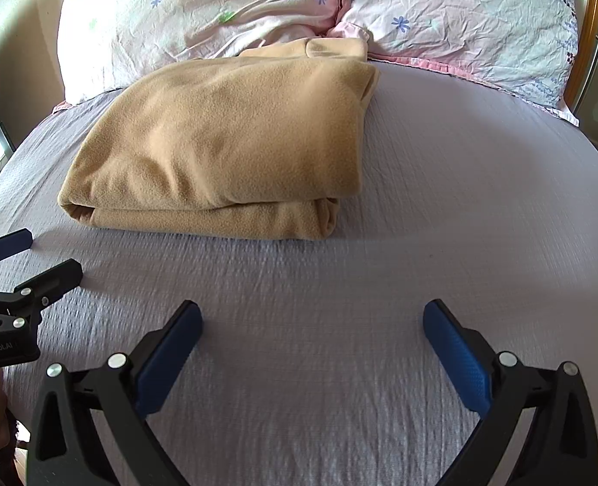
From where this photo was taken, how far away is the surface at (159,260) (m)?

0.132

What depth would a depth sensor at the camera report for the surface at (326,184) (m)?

0.104

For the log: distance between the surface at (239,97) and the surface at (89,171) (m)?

0.111

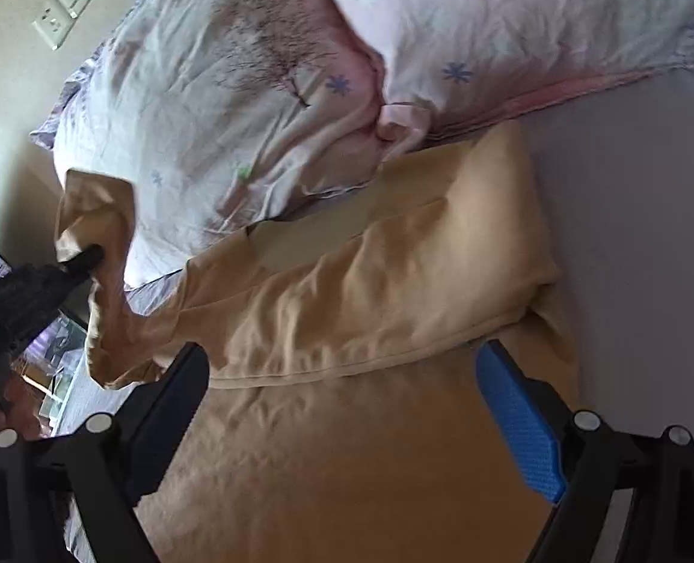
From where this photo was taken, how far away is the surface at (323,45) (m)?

0.303

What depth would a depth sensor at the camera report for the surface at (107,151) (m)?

0.373

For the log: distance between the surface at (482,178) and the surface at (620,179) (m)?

0.105

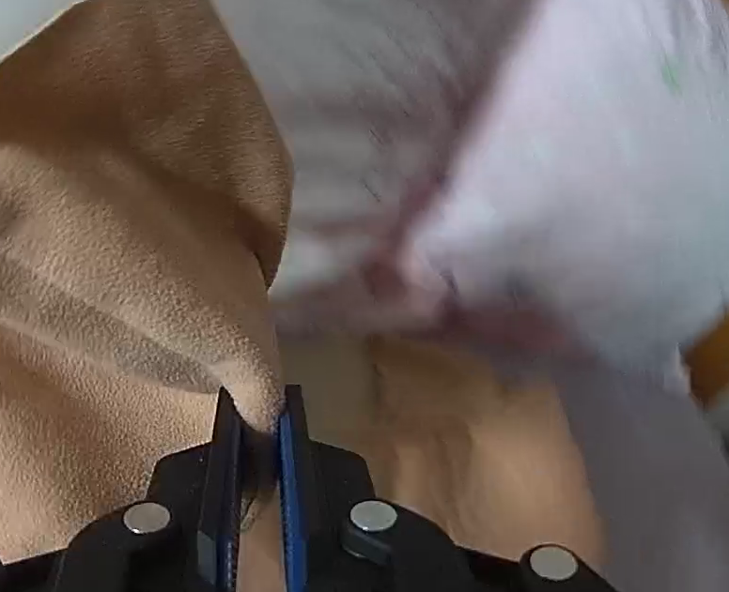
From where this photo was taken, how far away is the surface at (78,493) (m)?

0.114

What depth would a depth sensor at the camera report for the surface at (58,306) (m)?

0.097

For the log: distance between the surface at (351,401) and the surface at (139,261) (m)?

0.247

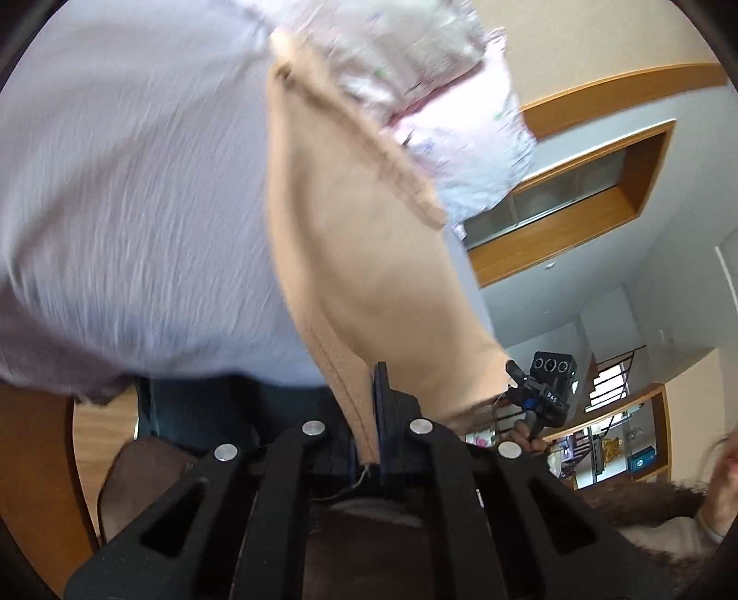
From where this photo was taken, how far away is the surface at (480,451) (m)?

0.072

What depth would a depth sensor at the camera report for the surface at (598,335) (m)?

3.204

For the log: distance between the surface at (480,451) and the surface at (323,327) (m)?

0.073

